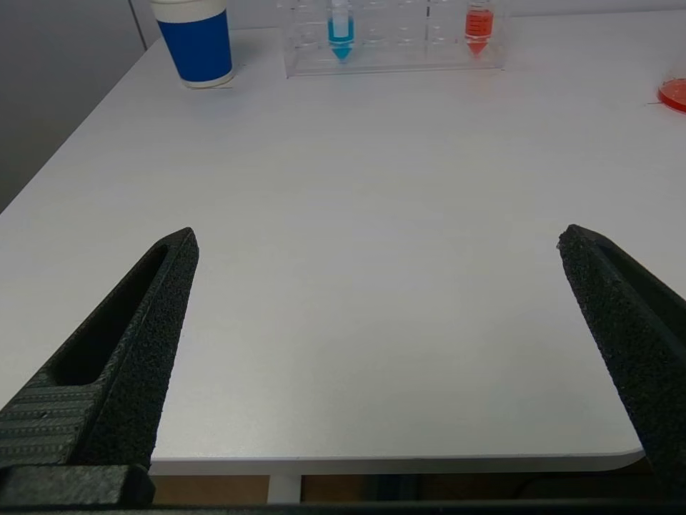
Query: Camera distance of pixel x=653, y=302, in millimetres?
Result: 91 mm
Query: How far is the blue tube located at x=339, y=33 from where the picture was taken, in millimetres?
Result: 485 mm
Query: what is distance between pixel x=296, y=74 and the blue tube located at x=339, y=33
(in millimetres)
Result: 63 mm
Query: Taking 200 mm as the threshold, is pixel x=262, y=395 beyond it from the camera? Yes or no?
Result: Yes
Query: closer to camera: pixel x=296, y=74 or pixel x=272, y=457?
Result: Pixel x=272, y=457
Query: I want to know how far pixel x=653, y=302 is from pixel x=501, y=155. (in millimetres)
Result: 306 mm
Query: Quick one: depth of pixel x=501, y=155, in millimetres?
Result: 375 mm
